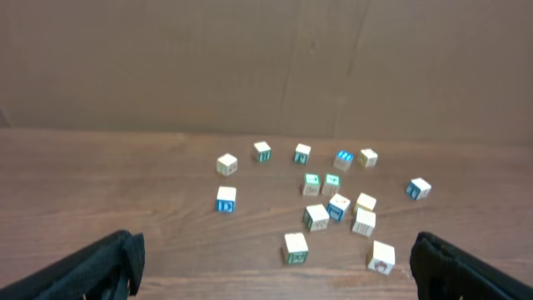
the green-edged cube at (331, 180) horizontal side vs hand ... Right
the green-edged cube at (331, 180) camera distance ... 52.5 cm
